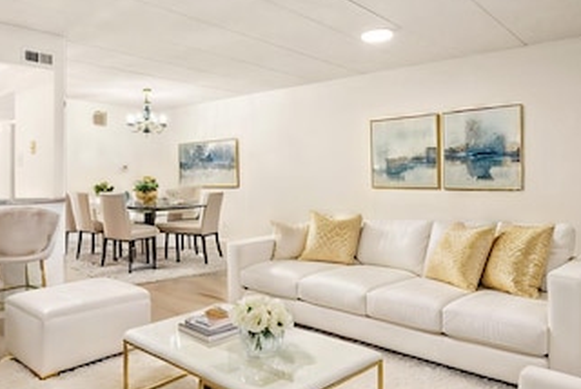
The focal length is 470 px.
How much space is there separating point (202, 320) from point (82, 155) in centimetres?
638

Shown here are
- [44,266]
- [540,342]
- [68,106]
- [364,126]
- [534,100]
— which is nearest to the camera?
[540,342]

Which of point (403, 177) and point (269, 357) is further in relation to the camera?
point (403, 177)

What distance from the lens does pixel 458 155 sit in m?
5.67

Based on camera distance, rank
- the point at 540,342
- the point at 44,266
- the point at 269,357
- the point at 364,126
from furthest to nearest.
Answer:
the point at 364,126
the point at 44,266
the point at 540,342
the point at 269,357

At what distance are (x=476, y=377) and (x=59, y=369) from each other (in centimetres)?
254

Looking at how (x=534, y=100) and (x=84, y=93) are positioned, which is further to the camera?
(x=84, y=93)

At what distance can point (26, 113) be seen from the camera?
4.59 m

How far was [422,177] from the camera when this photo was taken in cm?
587

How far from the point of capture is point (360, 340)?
3.61 meters

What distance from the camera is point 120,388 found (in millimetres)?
2592

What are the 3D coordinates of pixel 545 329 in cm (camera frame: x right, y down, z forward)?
(135, 74, 304)

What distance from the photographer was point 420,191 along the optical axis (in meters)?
5.92

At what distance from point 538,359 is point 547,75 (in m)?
3.15

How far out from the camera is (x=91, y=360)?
2.88m

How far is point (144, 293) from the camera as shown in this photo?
3.17m

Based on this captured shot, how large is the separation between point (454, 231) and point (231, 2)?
2371mm

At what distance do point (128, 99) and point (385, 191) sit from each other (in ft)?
14.7

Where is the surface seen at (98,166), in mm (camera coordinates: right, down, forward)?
(-3567, -520, 8131)

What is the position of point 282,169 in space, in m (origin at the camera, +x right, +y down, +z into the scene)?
(-0.20, -0.38, 7.20)

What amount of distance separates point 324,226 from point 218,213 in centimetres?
279

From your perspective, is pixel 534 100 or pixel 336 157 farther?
pixel 336 157

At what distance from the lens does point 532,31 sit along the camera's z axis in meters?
4.74
